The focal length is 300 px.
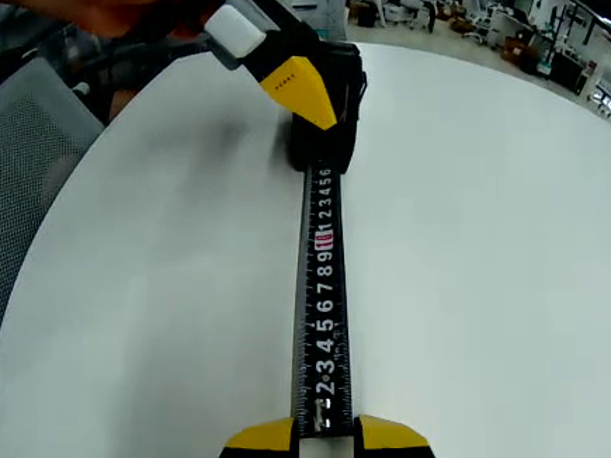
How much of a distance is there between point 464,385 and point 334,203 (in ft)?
0.417

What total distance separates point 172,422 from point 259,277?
0.092 m

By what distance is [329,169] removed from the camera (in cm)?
19.9

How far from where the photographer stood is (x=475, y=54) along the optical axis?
9.917 ft

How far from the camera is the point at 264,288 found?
0.518 feet

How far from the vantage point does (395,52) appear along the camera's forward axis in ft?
1.365

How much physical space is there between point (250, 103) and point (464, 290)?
0.265 meters

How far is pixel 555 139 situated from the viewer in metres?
0.280

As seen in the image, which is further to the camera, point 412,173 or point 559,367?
point 412,173

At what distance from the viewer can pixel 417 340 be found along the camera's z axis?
136 mm

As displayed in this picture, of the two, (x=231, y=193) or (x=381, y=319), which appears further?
(x=231, y=193)

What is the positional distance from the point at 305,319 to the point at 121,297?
11.8 cm

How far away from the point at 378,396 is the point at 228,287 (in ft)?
0.321

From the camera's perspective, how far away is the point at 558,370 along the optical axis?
0.115m

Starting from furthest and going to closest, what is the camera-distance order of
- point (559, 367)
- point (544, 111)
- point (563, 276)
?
point (544, 111) > point (563, 276) > point (559, 367)

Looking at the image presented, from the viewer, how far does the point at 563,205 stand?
201 millimetres

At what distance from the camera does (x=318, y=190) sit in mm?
189

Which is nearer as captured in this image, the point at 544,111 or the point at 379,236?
the point at 379,236

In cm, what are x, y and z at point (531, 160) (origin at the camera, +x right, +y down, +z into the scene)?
(22.9, -8.2, 23.9)

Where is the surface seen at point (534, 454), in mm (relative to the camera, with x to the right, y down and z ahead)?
(121, 114, 87)

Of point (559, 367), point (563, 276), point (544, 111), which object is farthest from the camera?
point (544, 111)

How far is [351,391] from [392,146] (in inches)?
7.52

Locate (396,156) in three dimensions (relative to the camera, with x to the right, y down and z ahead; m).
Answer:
(0.072, -0.060, 0.227)
